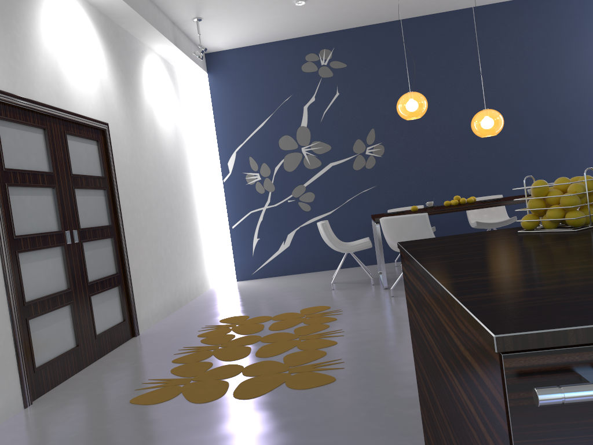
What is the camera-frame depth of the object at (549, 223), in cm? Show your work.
Edge pixels: (541, 218), (557, 227)
Physical size across the line of sight ≈ 5.5 cm
Size in the image = √((557 − 541)² + (227 − 218)²) = 18 px
Focal length ≈ 510 px
Depth = focal length × physical size ÷ size in the image = 510 × 5.5 ÷ 18 = 155.8 cm
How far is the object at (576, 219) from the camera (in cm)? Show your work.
Edge pixels: (565, 218), (585, 218)
Physical size across the line of sight ≈ 6.0 cm
Size in the image = 585 − 565 = 20 px
Depth = focal length × physical size ÷ size in the image = 510 × 6.0 ÷ 20 = 153.0 cm
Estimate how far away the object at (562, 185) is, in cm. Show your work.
Edge pixels: (569, 178), (563, 193)
Physical size across the line of sight ≈ 4.8 cm
Size in the image = √((569 − 563)² + (193 − 178)²) = 16 px
Depth = focal length × physical size ÷ size in the image = 510 × 4.8 ÷ 16 = 153.0 cm
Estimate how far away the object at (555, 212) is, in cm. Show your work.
Edge pixels: (545, 214), (565, 214)
Physical size across the line of sight ≈ 5.9 cm
Size in the image = 565 − 545 = 20 px
Depth = focal length × physical size ÷ size in the image = 510 × 5.9 ÷ 20 = 150.4 cm
